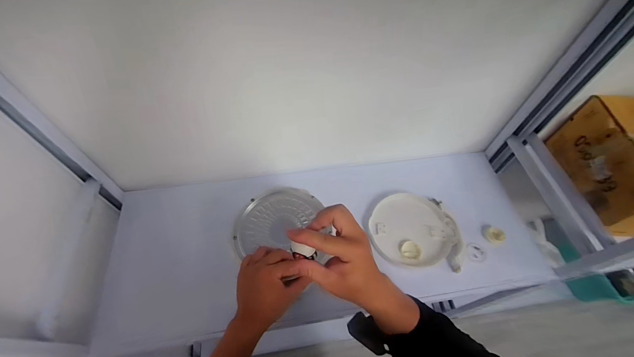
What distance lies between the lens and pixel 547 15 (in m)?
0.635

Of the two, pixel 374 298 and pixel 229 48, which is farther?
pixel 229 48

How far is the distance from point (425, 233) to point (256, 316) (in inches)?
19.87

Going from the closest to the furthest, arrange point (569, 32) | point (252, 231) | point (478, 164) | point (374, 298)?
point (374, 298) → point (252, 231) → point (569, 32) → point (478, 164)

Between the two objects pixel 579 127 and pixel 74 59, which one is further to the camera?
pixel 579 127

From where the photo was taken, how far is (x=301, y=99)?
773 mm

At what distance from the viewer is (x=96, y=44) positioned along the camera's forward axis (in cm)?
58.3

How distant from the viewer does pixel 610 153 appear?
72.0cm

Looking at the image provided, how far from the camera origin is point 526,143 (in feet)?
2.737

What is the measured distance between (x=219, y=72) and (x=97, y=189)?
1.379 feet

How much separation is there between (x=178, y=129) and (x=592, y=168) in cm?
107.7

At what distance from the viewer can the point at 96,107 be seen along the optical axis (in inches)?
24.84

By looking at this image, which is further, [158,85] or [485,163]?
[485,163]

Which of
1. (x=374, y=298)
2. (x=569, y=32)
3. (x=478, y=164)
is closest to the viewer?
(x=374, y=298)

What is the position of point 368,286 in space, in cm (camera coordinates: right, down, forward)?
(6.4, 13.4, 35.8)

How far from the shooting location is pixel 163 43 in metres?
0.653

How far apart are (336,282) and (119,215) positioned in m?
0.704

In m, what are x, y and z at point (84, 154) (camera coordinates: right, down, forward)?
(-0.532, -0.055, 0.661)

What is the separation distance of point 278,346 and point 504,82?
1443 mm

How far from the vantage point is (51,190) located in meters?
0.631

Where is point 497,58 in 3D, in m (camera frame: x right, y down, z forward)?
(0.469, -0.312, 0.751)

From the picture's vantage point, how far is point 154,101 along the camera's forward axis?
0.689m

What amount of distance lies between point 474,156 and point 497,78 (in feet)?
0.770
